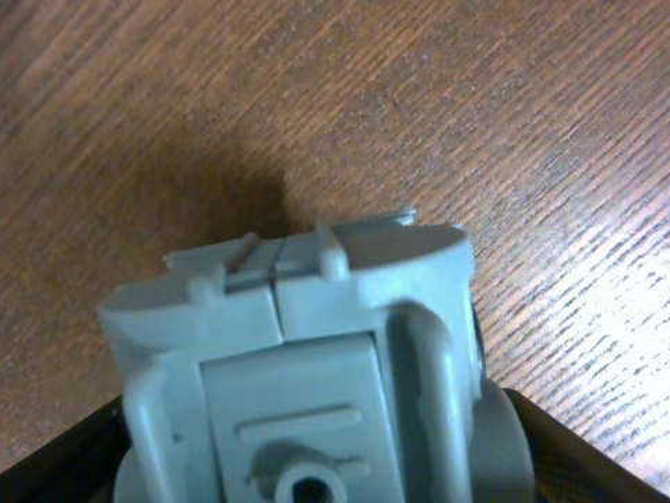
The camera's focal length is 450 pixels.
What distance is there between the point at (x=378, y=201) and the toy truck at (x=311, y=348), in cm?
Somewhere around 6.4 centimeters.
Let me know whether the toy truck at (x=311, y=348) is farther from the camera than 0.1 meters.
No
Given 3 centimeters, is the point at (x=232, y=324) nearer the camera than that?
No
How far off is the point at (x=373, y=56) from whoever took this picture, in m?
0.105 meters from the camera.
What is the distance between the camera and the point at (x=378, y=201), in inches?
Depth: 4.3 inches.
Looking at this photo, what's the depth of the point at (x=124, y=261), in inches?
The camera is 4.2 inches from the point at (x=124, y=261).
